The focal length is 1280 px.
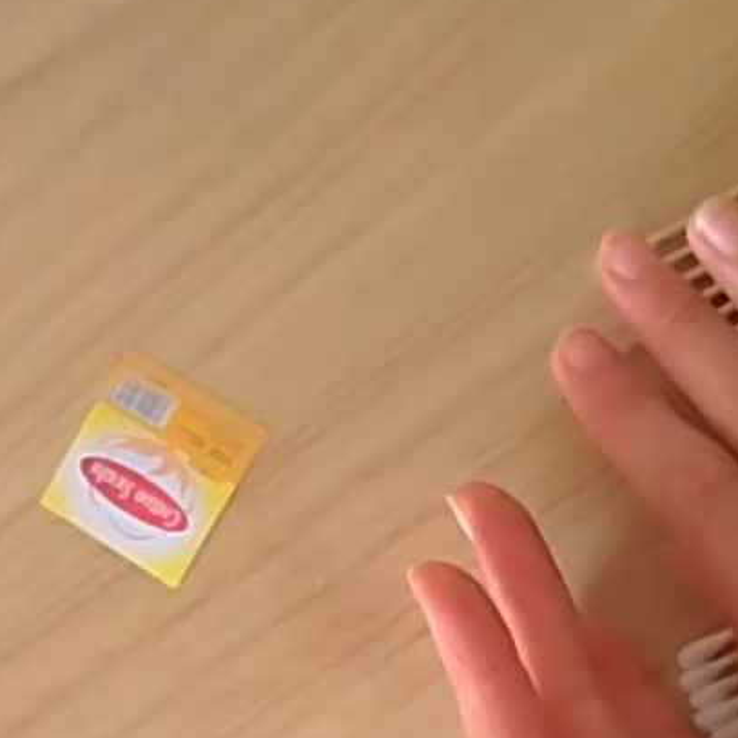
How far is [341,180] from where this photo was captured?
0.971ft

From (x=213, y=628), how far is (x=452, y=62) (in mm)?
141

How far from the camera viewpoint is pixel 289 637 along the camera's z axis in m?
0.292

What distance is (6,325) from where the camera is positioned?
0.303 metres

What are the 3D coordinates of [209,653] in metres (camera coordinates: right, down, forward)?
(-0.037, 0.067, 0.293)

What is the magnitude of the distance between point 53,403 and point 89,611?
0.050 metres

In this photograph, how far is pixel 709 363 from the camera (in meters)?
0.256

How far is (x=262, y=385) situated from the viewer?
0.294 m

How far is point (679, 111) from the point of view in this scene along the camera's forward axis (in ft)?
0.947

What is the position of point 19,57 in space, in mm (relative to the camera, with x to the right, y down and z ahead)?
(-82, -73, 304)

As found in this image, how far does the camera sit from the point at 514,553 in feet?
0.833

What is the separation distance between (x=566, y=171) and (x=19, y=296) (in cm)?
13.0

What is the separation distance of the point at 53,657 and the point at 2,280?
9.0 cm

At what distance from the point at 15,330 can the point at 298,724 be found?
0.114m

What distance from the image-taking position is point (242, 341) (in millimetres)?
296

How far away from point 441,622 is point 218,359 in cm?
9.1

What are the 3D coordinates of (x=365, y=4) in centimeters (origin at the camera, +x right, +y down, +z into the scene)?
(-0.1, -8.3, 29.9)

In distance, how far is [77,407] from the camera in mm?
300
